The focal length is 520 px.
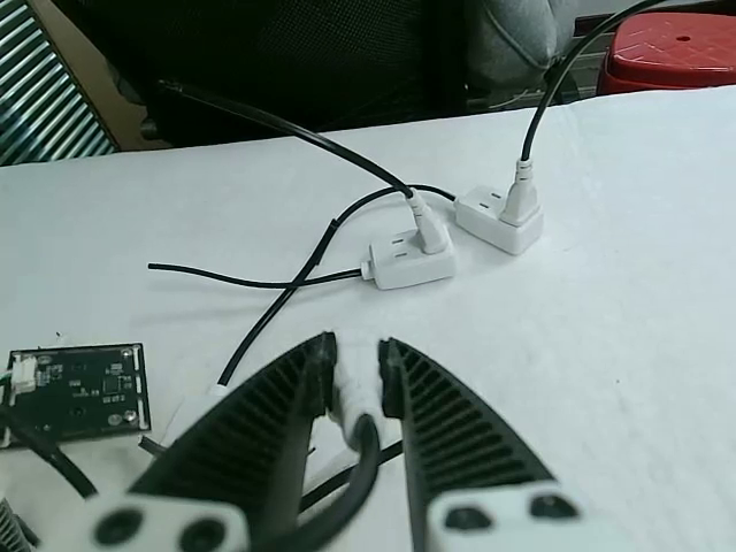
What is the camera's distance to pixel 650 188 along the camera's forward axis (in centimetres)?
33.8

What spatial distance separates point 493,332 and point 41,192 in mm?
420

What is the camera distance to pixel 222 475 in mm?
86

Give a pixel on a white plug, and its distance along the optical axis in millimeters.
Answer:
(351, 397), 118 millimeters

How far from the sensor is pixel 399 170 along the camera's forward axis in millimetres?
399

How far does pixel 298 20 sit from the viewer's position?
20.84 inches

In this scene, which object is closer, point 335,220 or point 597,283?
point 597,283

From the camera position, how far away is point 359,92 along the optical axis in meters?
0.605

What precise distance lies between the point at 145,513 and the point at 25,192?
50.2cm

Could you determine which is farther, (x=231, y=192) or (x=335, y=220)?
(x=231, y=192)

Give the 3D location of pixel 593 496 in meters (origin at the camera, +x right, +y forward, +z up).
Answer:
(0.098, 0.221, -0.096)

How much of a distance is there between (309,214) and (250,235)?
0.046m

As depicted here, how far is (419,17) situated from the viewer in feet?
1.808

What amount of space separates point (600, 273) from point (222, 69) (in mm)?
463

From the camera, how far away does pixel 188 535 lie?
0.070 m

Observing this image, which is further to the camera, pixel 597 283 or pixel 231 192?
pixel 231 192

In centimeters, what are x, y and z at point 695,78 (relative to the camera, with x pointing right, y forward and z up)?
(51.8, 81.0, 29.3)

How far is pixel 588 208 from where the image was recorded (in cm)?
33.6
